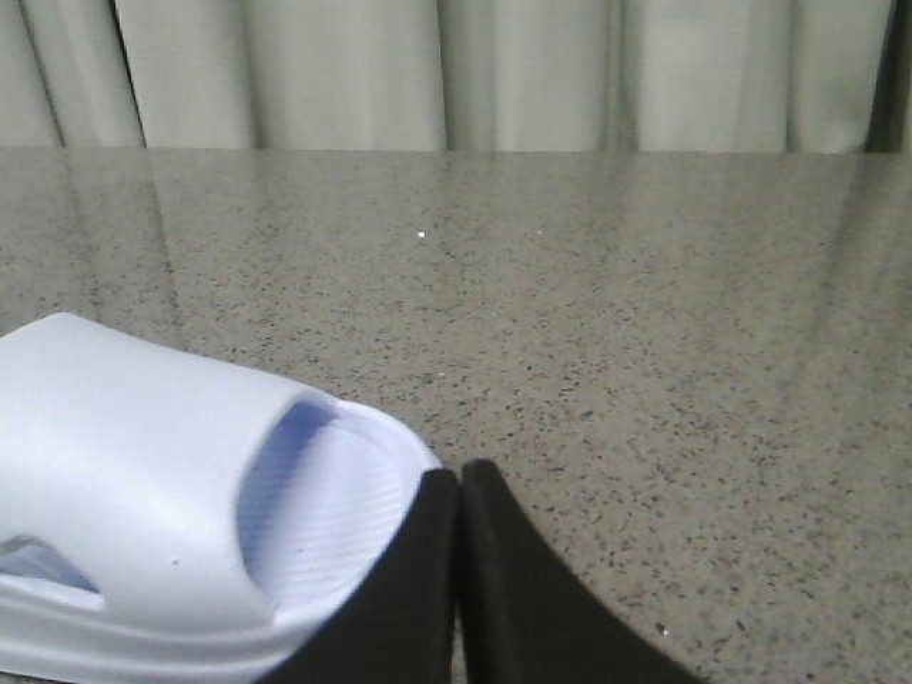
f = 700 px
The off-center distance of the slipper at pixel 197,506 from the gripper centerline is 60 mm left.
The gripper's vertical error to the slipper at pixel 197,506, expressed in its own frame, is 23 mm down.
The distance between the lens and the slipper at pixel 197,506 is 159 mm.
